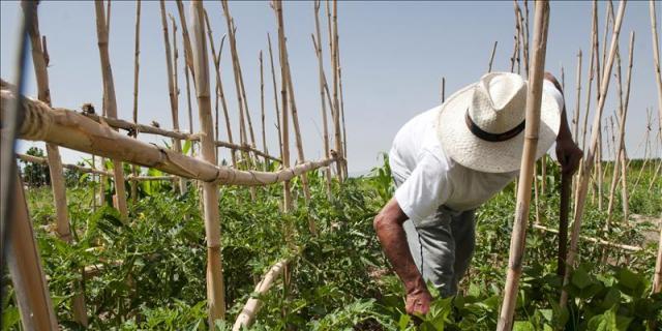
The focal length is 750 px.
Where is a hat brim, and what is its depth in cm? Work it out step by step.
Position in the image: (486, 149)
Edges: (438, 134), (555, 137)
Size in the image = √((555 - 438)² + (137 - 134)²) = 117 px
Physical size ≈ 32.1 cm
Distance from the camera = focal length × physical size / size in the image = 750 × 32.1 / 117 = 205.8 cm
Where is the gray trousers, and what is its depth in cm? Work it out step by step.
Position in the image: (443, 247)
Edges: (442, 296), (444, 206)
Size in the image = √((444 - 442)² + (296 - 206)²) = 90 px
Physical size ≈ 29.3 cm
Distance from the camera = focal length × physical size / size in the image = 750 × 29.3 / 90 = 244.2 cm
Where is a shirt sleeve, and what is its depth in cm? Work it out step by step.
Position in the image: (424, 189)
Edges: (410, 218), (439, 158)
Size in the image = √((439 - 410)² + (218 - 158)²) = 67 px
Physical size ≈ 18.4 cm
Distance from the camera = focal length × physical size / size in the image = 750 × 18.4 / 67 = 206.0 cm
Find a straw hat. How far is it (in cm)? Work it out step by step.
Position in the image: (493, 123)
Edges: (438, 134), (560, 110)
Size in the image = √((560 - 438)² + (134 - 110)²) = 124 px
Physical size ≈ 33.4 cm
Distance from the camera = focal length × physical size / size in the image = 750 × 33.4 / 124 = 202.0 cm
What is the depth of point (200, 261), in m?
1.986
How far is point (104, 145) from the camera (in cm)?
125.9
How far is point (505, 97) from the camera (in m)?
1.934
